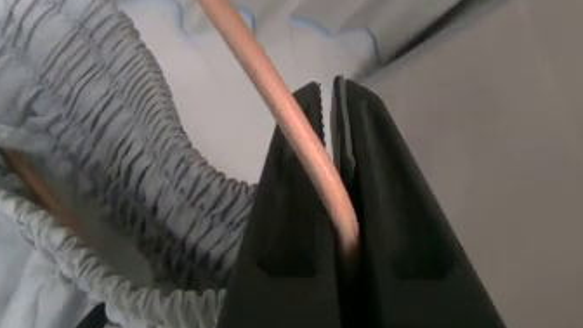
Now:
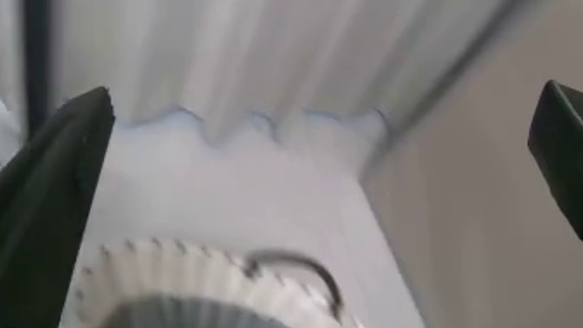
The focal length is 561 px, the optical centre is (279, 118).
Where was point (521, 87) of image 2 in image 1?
[533, 41]
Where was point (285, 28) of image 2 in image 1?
out of view
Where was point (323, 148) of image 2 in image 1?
[305, 58]
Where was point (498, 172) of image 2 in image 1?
[487, 123]
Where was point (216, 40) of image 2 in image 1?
out of view
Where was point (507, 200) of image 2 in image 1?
[489, 153]
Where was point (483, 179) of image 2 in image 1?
[469, 126]
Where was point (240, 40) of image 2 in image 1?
out of view
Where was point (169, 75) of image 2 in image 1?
out of view
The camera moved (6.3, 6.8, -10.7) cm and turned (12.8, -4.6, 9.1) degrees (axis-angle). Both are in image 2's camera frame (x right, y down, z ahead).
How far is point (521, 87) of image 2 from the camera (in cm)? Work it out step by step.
In image 1: (533, 41)
Lens distortion: small
Corrected for the turn = (533, 41) rotated by (-12.8, 4.6, -9.1) degrees = (579, 122)
Parallax in x = 579 - 521 = 58 px
Pixels from centre = 579 - 279 = 300 px
Depth = (focal length × move right - pixels from centre × move ahead) / parallax = (561 × 6.3 - 300 × (-10.7)) / 58 = (3534.3 - (-3210)) / 58 = 6744.3 / 58 = 116.3 cm
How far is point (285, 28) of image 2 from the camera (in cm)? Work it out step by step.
In image 1: out of view, so can't triangulate
Estimated depth ≈ 129.7 cm
